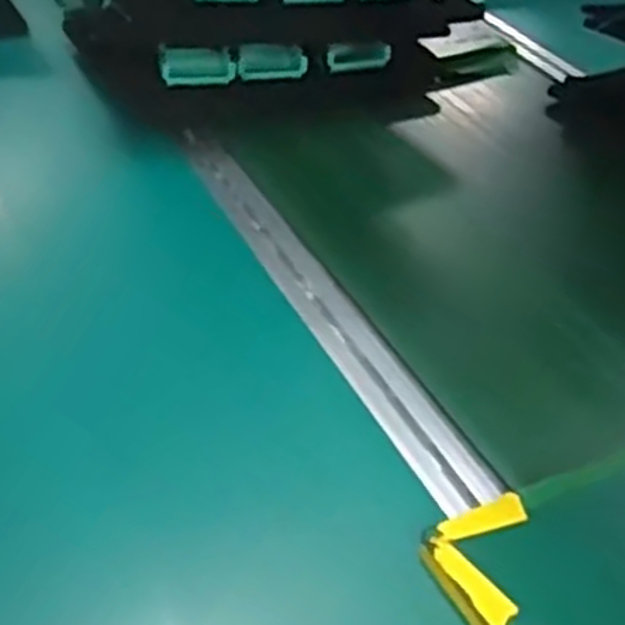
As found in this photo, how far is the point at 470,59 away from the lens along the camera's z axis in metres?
1.050

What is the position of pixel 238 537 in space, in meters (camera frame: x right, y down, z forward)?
(-0.057, 0.174, 0.723)

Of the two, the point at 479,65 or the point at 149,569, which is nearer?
the point at 149,569

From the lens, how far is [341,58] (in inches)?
37.15

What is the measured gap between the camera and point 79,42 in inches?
39.99

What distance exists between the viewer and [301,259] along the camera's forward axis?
2.504ft

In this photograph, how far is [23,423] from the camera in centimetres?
66.9

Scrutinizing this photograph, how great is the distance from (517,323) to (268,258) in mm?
221

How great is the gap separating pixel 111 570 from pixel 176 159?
39.4 cm

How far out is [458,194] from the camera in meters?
0.915

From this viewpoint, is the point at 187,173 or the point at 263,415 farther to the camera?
the point at 187,173

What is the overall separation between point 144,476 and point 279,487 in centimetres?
10.5

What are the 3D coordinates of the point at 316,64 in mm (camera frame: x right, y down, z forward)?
(4, -255, 932)

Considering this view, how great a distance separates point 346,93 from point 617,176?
0.979ft

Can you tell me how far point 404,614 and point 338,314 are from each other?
0.753ft

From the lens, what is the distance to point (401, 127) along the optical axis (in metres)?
0.978

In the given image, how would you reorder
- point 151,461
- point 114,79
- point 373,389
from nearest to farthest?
point 373,389 < point 151,461 < point 114,79

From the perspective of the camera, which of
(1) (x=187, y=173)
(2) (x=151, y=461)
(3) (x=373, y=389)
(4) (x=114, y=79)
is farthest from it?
(4) (x=114, y=79)

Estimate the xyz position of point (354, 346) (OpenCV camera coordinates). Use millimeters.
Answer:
(31, 25, 678)

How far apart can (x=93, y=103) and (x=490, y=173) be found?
1.396ft

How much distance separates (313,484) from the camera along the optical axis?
73.0 centimetres

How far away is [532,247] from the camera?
863 millimetres

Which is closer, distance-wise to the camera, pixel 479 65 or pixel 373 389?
pixel 373 389
